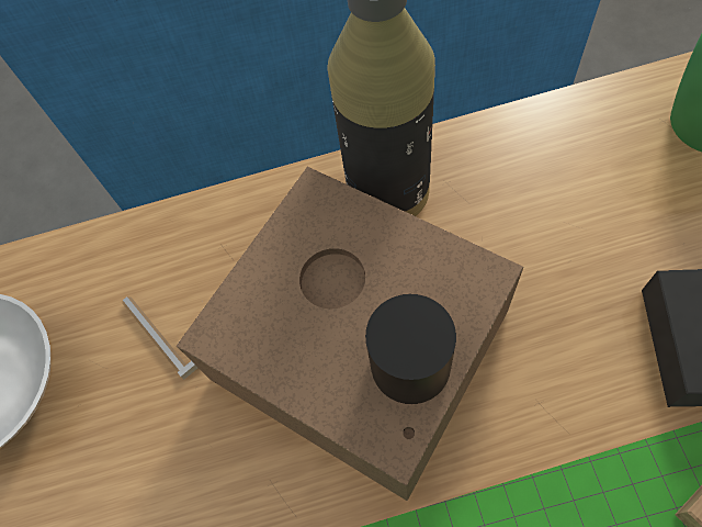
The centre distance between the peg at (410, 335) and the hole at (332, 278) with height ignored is 6.9 centimeters.
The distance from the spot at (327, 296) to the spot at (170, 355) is 12.7 centimeters.
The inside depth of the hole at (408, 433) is 0.4 centimeters.
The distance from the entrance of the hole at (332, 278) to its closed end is 0.7 centimeters.
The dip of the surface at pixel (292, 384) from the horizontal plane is 0°.
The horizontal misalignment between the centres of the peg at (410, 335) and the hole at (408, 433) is 3.6 centimeters.
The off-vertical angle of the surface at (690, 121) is 7°.
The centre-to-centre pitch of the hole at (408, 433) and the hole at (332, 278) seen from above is 9.8 centimeters.
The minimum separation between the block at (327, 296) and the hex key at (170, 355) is 0.6 centimeters.
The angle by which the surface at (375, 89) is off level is 65°.
